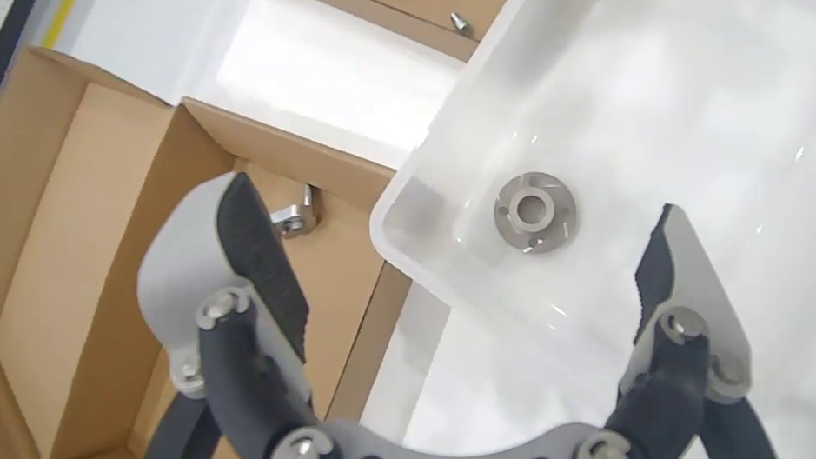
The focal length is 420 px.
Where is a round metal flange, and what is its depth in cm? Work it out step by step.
Position in the image: (534, 211)
Opposite edges: (494, 213), (576, 213)
Apparent size = 576 - 494 = 82 px
True size: about 5.4 cm
Distance = focal length * true size / apparent size = 420 * 5.4 / 82 = 27.7 cm
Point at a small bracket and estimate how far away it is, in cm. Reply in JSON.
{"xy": [294, 218], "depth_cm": 32.2}
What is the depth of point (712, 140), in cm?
26.1
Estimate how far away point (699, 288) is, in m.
0.09
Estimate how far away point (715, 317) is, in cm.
8.8
